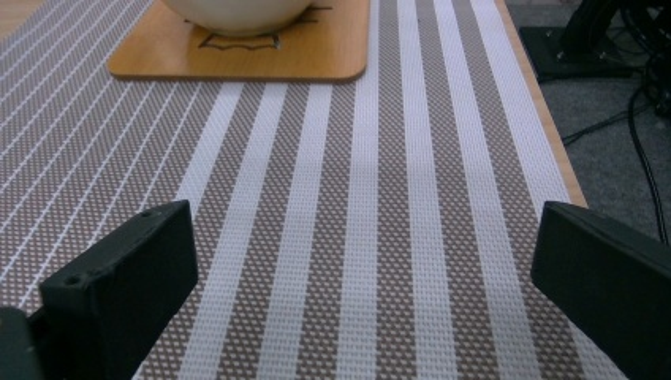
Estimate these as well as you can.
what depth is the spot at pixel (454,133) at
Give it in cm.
14.9
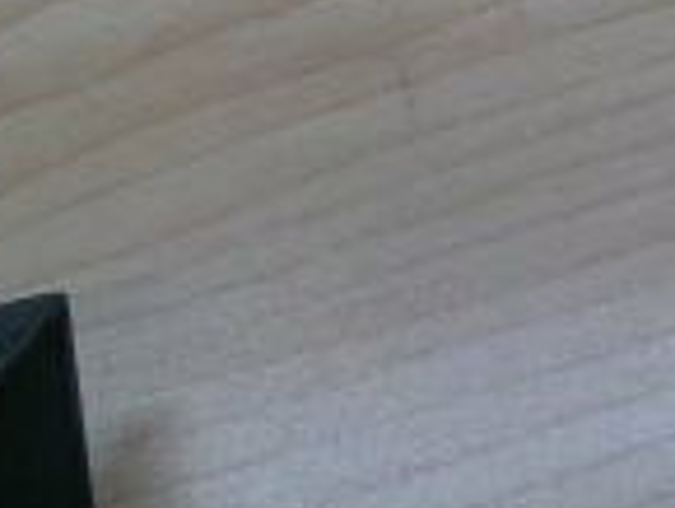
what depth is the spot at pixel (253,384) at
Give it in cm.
10.4
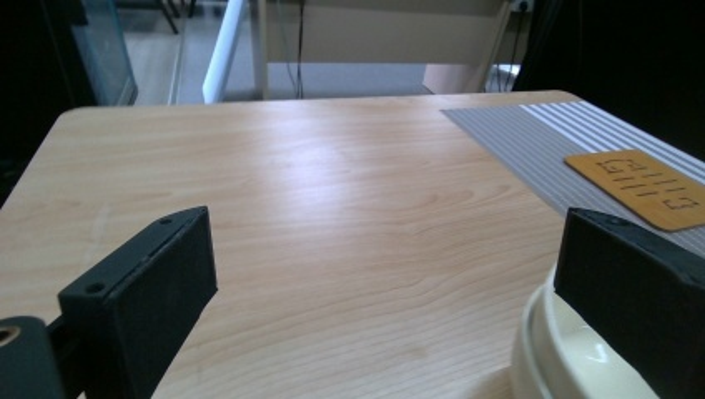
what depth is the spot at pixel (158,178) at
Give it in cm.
34.2
